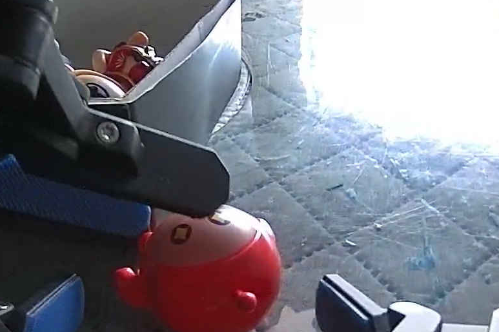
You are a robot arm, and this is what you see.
> Can I get the width of the small red doll located at (x=207, y=276)? Use centimetres. A rough figure will do.
Approx. 5 centimetres
> camera to the small red doll located at (x=207, y=276) distance pls
Use centimetres. A rough figure will do.
Approx. 13 centimetres
> How far off is the cardboard box located at (x=157, y=105) from whoever took this picture? Use centimetres. A rough figure will do.
Approx. 20 centimetres
> What is the direct line distance between the small red doll located at (x=207, y=276) and the cardboard box located at (x=157, y=105)? Use centimetres. A rough figure will do.
Approx. 9 centimetres
